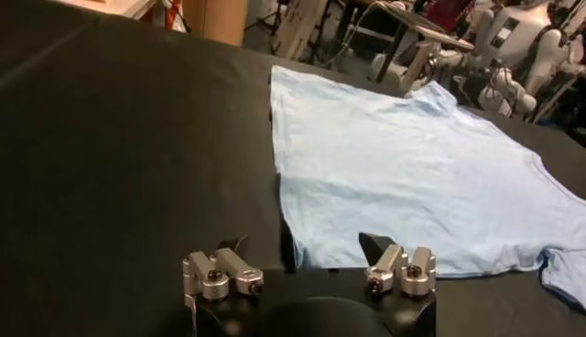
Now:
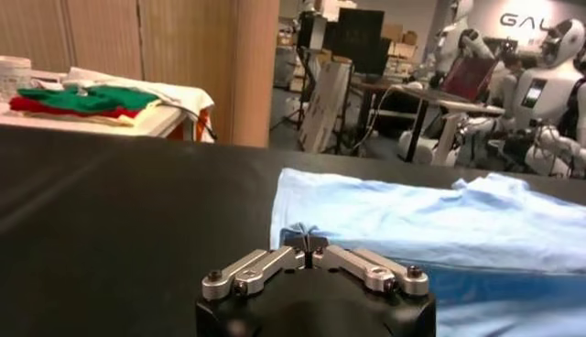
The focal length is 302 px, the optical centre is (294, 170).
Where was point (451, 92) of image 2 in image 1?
[431, 19]
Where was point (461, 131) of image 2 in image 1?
[431, 61]
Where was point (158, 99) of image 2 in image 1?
out of view
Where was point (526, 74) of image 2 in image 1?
[504, 12]
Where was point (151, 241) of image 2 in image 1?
[145, 113]
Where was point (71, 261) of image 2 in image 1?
[79, 120]
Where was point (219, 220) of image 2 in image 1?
[202, 104]
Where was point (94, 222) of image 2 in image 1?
[90, 91]
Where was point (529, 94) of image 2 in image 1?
[500, 34]
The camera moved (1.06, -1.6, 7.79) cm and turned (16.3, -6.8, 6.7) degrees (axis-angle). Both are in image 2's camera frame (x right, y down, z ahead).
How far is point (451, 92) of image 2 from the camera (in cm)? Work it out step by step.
Same point in image 1: (431, 19)
Lens distortion: small
Corrected for the turn = (431, 19) rotated by (-16.3, 6.8, -6.7) degrees = (447, 94)
Shift in x = 447 - 451 = -4 px, too small to triangulate
Estimated depth ≈ 187.4 cm
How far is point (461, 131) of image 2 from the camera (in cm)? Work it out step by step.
Same point in image 1: (431, 61)
Lens distortion: small
Corrected for the turn = (431, 61) rotated by (-16.3, 6.8, -6.7) degrees = (457, 131)
Shift in x = 457 - 461 = -4 px, too small to triangulate
Estimated depth ≈ 201.4 cm
